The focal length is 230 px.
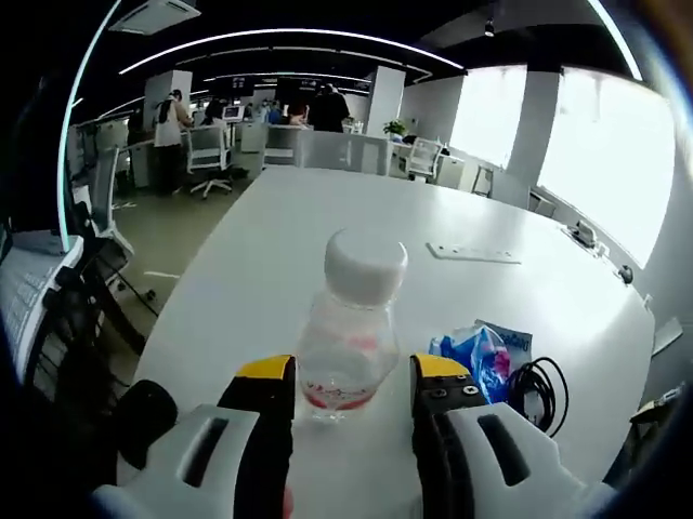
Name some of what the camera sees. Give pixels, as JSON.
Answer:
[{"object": "clear bottle", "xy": [352, 330]}]

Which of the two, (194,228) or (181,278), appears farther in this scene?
(194,228)

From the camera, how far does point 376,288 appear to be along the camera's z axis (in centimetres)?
8.3

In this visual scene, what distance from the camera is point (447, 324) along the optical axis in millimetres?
288

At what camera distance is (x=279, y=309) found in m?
0.27

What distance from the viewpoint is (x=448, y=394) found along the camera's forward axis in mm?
68

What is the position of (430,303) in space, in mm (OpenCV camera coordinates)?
(114, 67, 320)

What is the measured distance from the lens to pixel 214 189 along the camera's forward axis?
248.1 centimetres

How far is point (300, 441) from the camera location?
145mm

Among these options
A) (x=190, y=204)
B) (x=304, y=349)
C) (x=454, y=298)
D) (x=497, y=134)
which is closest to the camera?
(x=304, y=349)

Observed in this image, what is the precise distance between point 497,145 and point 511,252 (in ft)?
11.03

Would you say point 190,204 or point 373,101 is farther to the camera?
point 373,101

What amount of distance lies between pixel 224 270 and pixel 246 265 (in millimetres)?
36

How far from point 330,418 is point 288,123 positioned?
7.896ft

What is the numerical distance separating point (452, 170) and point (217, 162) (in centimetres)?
324.6

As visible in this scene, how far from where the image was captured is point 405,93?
5677mm

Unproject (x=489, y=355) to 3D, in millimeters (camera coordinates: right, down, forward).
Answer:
(159, 113, 215)

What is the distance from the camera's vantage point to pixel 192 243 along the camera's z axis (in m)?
1.52
